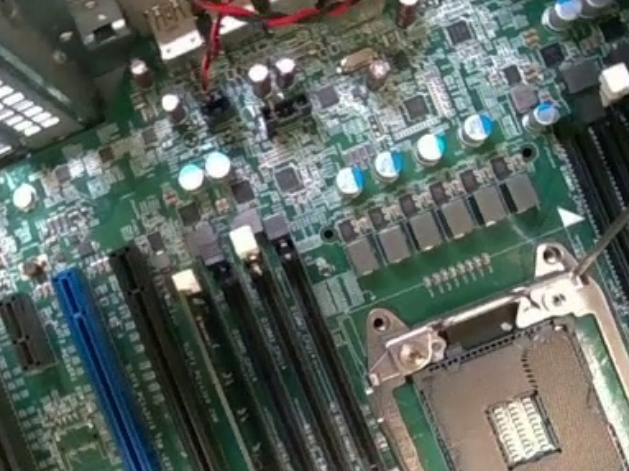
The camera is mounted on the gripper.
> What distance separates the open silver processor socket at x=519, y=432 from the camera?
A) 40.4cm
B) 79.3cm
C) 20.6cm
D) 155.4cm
C
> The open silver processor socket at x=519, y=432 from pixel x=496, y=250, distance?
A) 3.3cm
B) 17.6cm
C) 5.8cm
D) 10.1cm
C
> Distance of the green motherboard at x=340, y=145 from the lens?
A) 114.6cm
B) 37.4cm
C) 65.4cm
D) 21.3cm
D
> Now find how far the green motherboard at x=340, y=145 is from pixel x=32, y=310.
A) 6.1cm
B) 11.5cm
B
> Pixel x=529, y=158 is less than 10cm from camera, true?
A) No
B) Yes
A
